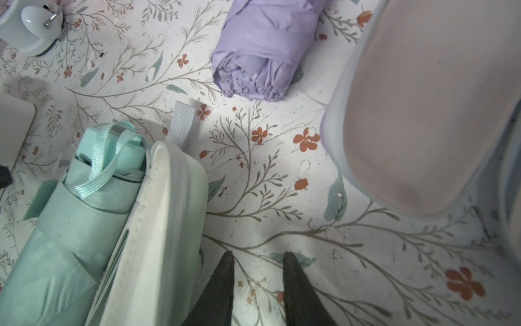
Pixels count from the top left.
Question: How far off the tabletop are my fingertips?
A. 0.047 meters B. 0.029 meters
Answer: B

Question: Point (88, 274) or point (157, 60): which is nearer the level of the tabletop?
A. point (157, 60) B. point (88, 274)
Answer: A

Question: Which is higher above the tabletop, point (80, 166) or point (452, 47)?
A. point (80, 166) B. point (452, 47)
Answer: A

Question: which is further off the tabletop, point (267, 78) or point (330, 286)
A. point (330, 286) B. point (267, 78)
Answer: B

